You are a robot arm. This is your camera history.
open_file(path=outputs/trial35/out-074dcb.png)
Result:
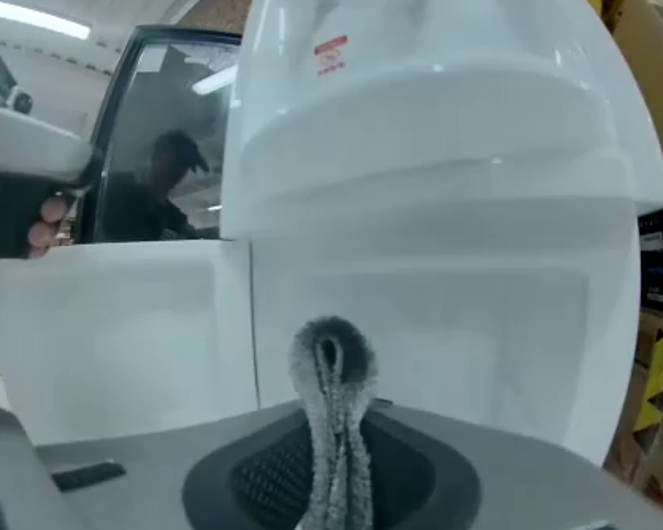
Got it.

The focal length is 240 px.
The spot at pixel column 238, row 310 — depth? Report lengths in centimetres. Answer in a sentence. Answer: I'd say 21 cm.
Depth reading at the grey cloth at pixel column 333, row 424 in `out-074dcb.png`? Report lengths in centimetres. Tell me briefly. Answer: Maybe 8 cm.
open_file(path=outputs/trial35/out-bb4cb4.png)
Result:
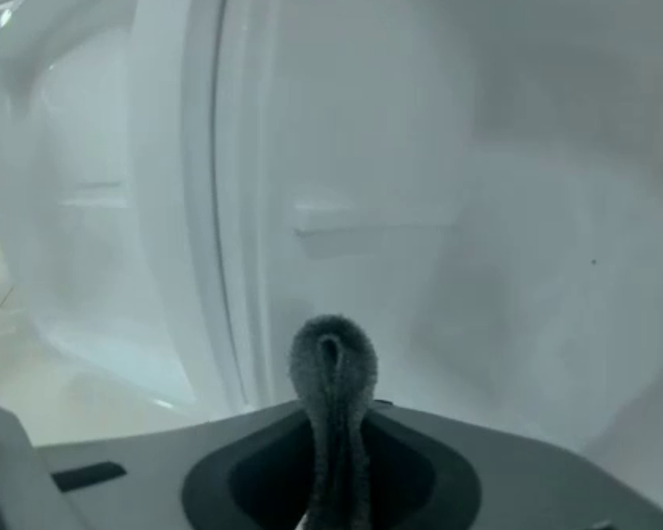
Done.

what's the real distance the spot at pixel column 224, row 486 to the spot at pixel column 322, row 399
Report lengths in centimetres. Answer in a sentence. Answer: That's roughly 5 cm.
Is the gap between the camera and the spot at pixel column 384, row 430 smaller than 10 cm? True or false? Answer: true
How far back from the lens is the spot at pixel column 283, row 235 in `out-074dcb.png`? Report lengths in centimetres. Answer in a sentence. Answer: It's 19 cm away.
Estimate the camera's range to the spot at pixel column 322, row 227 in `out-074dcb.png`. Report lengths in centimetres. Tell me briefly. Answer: Somewhere near 18 cm.
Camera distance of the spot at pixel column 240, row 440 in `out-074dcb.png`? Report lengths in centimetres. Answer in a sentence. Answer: The camera is 6 cm from the spot at pixel column 240, row 440 in `out-074dcb.png`.
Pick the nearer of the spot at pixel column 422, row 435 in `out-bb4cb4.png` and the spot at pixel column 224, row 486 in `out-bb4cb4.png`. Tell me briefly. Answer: The spot at pixel column 224, row 486 in `out-bb4cb4.png`, it seems.
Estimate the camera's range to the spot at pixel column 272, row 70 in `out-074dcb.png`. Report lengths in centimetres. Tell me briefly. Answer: Maybe 20 cm.
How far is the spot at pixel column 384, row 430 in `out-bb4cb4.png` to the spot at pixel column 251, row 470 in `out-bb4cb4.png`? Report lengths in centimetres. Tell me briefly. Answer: Around 5 cm.
